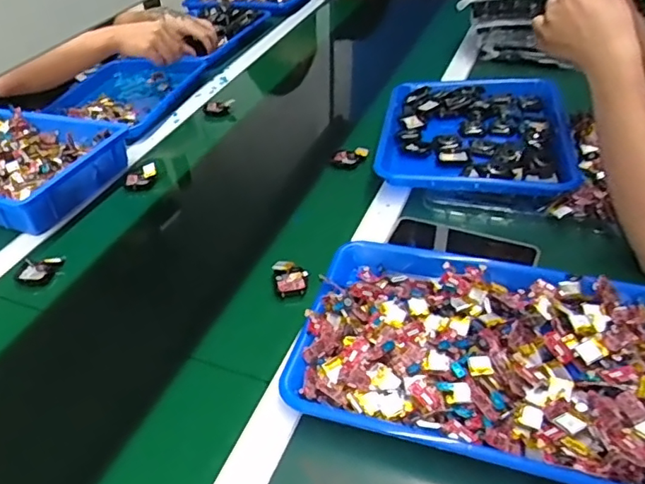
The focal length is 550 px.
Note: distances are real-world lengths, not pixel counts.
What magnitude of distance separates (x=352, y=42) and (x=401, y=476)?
1.797 metres

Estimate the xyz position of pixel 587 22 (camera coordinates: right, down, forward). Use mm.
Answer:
(269, -224, 646)

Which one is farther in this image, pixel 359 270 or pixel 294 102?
pixel 294 102

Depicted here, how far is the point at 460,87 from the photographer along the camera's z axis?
3.223 feet

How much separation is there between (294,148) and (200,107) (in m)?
0.902

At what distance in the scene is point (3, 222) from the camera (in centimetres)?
72.3

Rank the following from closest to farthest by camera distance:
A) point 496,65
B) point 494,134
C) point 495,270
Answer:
point 495,270, point 494,134, point 496,65

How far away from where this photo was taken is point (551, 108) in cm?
89.1

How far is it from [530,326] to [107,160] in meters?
0.623

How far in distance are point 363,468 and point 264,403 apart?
0.109m

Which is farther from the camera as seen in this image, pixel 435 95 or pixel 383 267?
pixel 435 95

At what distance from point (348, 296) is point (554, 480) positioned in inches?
9.10

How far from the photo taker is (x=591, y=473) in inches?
16.98

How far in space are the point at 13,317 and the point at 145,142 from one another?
0.435m

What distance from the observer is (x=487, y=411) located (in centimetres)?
47.9

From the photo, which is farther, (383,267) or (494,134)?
(494,134)

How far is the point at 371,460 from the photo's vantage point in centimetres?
46.1

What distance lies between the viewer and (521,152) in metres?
0.828

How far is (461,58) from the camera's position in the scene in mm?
1194

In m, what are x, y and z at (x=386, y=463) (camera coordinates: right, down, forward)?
(0.052, 0.185, 0.457)

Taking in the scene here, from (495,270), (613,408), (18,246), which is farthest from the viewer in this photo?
(18,246)

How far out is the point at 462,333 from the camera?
1.810 feet

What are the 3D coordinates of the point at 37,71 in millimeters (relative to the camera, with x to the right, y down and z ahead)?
(-514, -308, 966)
